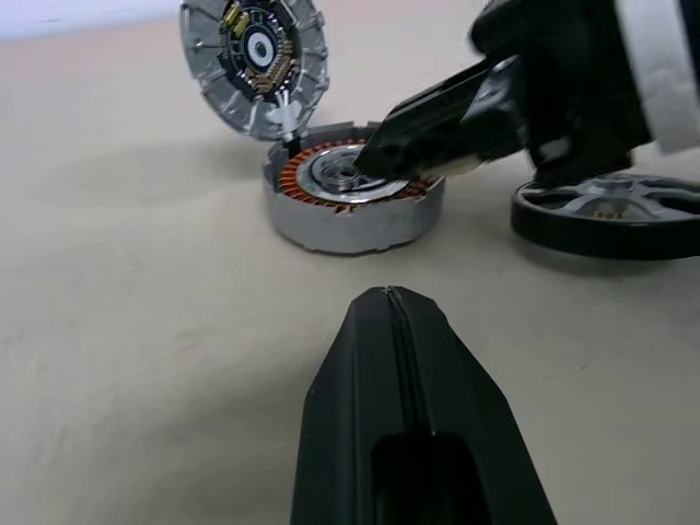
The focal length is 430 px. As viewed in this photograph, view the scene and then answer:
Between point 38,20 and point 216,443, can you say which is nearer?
point 216,443

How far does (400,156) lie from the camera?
16.2 cm

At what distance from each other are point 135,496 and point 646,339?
18.2 cm

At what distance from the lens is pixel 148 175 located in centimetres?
27.5

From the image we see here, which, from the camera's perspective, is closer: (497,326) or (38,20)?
(497,326)

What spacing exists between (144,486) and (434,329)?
10.8cm

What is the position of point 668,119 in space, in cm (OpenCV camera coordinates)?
(8.0, -3.6, 10.7)

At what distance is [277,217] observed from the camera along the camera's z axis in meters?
0.21

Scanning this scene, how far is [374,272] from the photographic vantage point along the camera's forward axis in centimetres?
19.7

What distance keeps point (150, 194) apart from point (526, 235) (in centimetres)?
21.1

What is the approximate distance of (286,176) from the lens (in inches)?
8.86

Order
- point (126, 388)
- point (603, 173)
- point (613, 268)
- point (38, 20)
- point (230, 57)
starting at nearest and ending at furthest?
point (603, 173)
point (126, 388)
point (613, 268)
point (230, 57)
point (38, 20)

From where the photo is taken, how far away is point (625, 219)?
0.16 metres

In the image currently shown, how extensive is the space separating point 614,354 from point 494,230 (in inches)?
3.21

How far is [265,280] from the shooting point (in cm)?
19.7

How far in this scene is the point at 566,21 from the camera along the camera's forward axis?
110 millimetres

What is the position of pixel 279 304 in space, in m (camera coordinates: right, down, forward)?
(-0.030, 0.017, 0.184)
